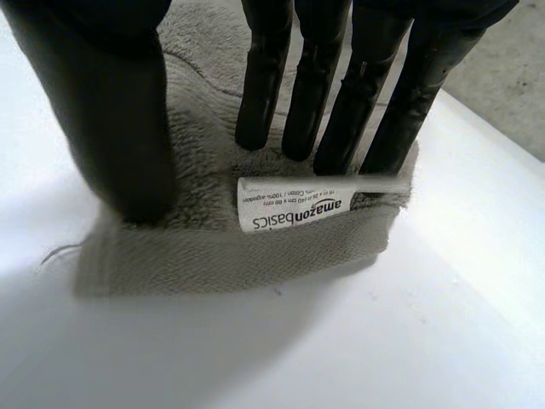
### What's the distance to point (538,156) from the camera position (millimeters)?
approx. 567mm

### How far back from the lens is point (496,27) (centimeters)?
approx. 56.4cm

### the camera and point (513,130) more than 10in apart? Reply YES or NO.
YES

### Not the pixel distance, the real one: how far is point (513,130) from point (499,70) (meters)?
approx. 0.107m

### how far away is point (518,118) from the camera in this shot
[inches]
approx. 22.6in

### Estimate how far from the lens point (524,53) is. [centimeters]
approx. 55.0cm

